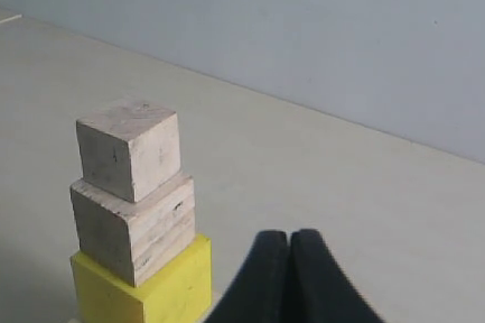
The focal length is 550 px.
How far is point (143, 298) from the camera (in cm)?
30.9
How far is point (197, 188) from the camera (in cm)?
60.9
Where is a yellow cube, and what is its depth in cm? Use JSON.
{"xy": [145, 319], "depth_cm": 31.6}
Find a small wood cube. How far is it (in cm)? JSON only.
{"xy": [130, 155], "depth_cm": 28.4}
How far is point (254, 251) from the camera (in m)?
0.105
